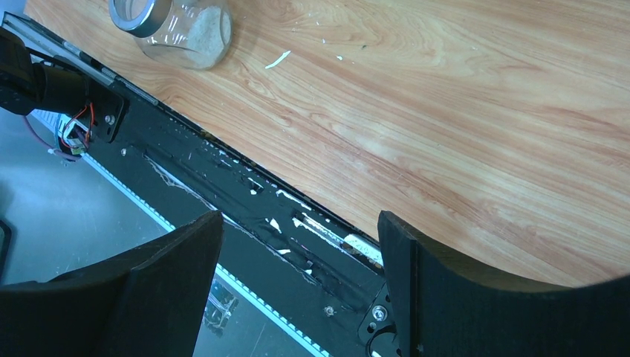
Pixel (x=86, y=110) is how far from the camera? 47.1 cm
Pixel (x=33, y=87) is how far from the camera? 39.9 cm
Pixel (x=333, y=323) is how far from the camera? 31.0 cm
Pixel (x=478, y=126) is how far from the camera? 26.3 cm
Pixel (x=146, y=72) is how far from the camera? 43.5 cm
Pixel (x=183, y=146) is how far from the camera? 40.3 cm
